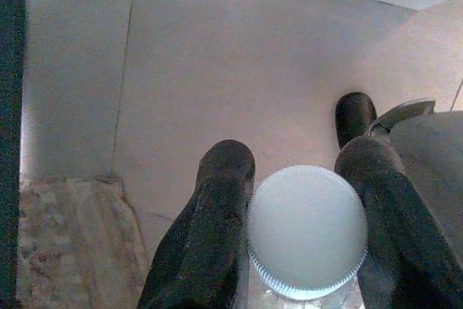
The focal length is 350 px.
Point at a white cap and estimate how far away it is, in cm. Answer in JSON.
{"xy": [306, 216], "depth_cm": 7.9}
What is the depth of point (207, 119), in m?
0.63
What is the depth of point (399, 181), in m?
0.08
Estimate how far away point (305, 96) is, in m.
0.60
